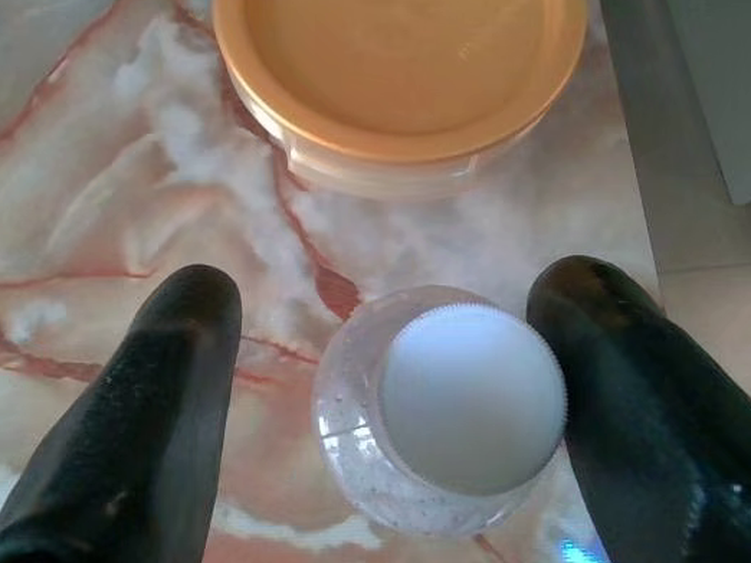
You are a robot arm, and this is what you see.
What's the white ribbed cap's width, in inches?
1.0

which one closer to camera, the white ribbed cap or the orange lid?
white ribbed cap

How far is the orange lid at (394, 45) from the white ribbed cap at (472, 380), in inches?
6.1

